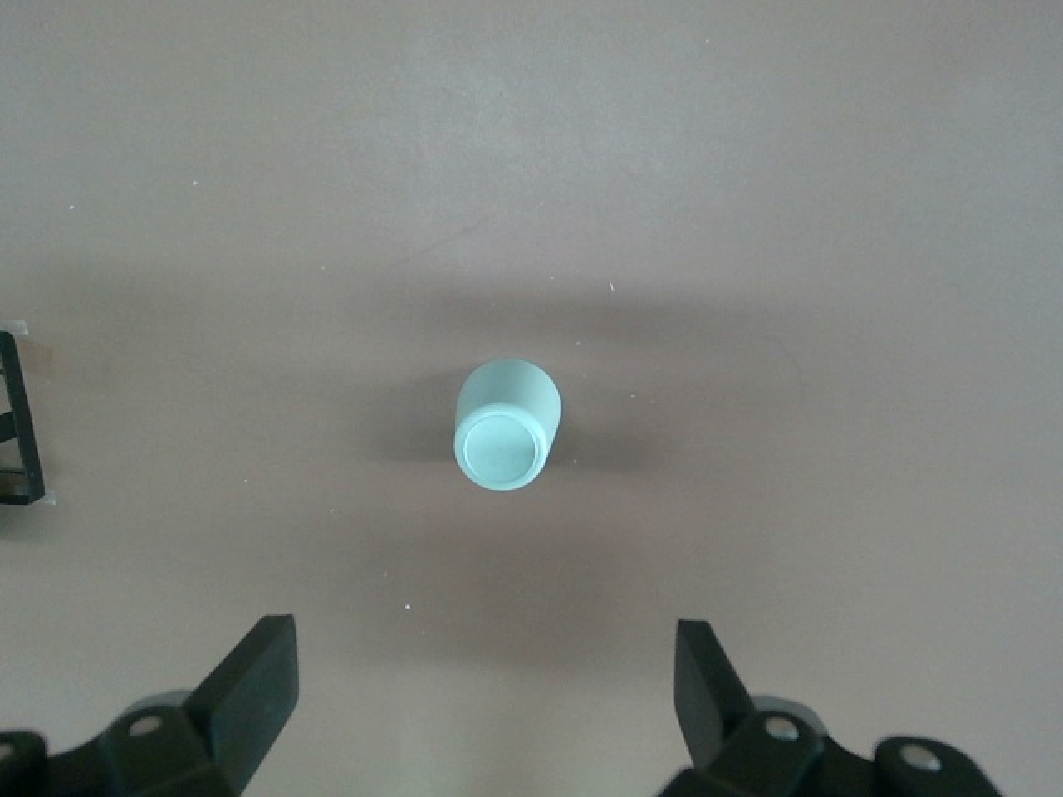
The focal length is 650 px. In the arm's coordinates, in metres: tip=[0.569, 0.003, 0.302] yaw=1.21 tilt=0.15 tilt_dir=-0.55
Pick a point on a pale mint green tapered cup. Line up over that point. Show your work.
Pale mint green tapered cup: at (507, 419)
Spot straight below the gripper: (524, 397)
Offset right in the picture ≈ -0.010 m
Offset up in the picture ≈ -0.008 m
Picture right, in the arm's axes = (cos(yaw), sin(yaw)) = (cos(1.21), sin(1.21)) = (0.353, 0.936)
Picture up, in the arm's axes = (-sin(yaw), cos(yaw)) = (-0.936, 0.353)
Move = offset right × picture right + offset up × picture up = -0.010 × (0.353, 0.936) + (-0.008) × (-0.936, 0.353) = (0.004, -0.012) m
Target = tip + move = (0.569, 0.003) + (0.004, -0.012) = (0.573, -0.009) m
Length of the move = √(0.004² + (-0.012)²) = 0.013 m
Lined up before the move (within 0.02 m)? 0.013 < 0.02, so yes
